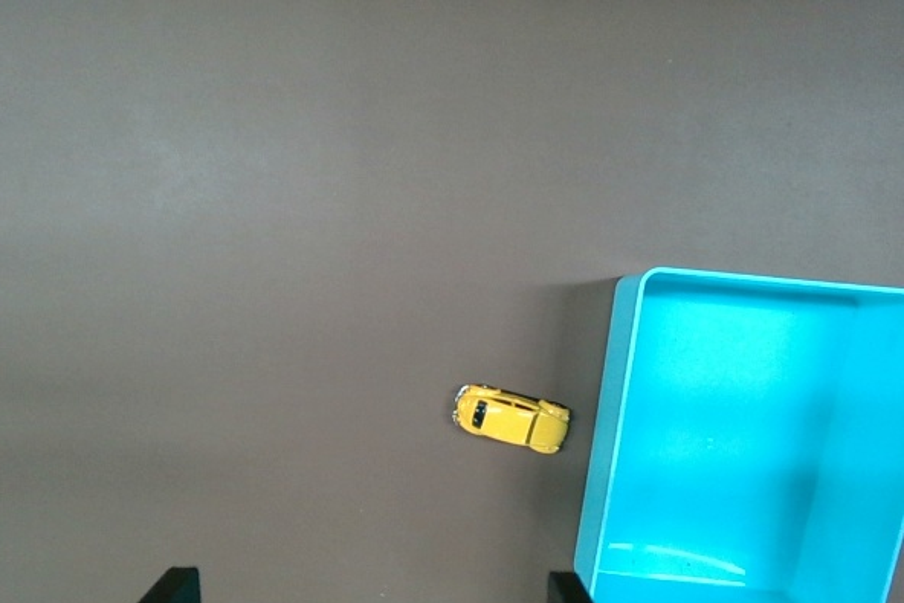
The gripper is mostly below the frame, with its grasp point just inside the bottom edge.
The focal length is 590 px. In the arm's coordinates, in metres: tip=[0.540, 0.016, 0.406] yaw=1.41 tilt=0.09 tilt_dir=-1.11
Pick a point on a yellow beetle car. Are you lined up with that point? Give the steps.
Yellow beetle car: pixel (495, 412)
Where the gripper would land: (432, 360)
Error right in the picture ~ 0.058 m
Error up in the picture ~ -0.044 m
Picture right, in the arm's axes = (cos(yaw), sin(yaw)) = (cos(1.41), sin(1.41)) = (0.160, 0.987)
Picture up, in the arm's axes = (-sin(yaw), cos(yaw)) = (-0.987, 0.160)
Move = error right * picture right + error up * picture up = 0.058 * (0.160, 0.987) + (-0.044) * (-0.987, 0.160) = (0.053, 0.050) m
Target = tip + move = (0.540, 0.016) + (0.053, 0.050) = (0.593, 0.066) m
Distance to move = sqrt(0.053**2 + 0.050**2) = 0.073 m
Lined up (within 0.02 m)? 0.073 >= 0.02, so no
